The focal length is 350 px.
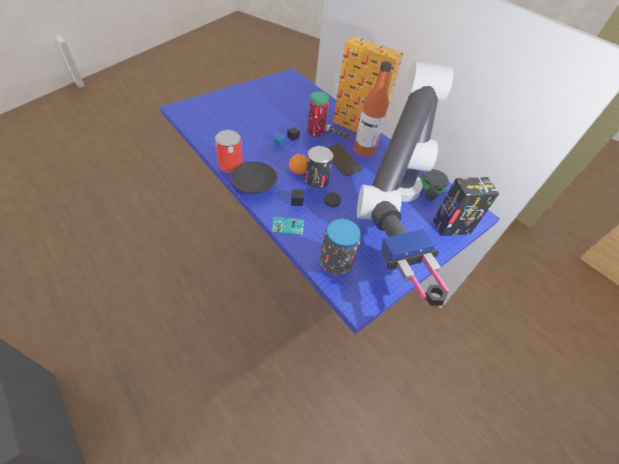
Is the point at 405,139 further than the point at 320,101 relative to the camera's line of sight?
No

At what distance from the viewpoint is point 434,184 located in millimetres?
1092

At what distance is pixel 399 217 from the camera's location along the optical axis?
895 millimetres

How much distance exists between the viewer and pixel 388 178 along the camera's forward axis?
91.0 cm

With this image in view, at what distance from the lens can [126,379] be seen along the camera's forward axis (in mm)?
1393

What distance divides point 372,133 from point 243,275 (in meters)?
0.967

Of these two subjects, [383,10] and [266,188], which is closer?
[266,188]

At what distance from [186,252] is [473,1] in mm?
1554

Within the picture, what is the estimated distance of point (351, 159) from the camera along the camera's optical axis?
1176 mm

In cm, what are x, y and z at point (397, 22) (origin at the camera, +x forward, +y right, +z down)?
(122.6, 30.5, -73.0)

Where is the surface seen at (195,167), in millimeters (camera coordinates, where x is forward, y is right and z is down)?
(2200, -711, -403)

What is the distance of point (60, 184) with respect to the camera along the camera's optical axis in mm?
2014

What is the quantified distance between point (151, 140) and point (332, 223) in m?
1.950

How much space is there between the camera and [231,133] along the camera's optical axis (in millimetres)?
1040

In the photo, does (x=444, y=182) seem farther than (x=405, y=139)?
Yes

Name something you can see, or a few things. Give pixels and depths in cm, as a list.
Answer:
- jar [317, 114]: 117.4 cm
- box [465, 206]: 91.1 cm
- can [434, 180]: 110.3 cm

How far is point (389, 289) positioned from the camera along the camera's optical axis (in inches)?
34.53

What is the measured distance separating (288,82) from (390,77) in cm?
53.1
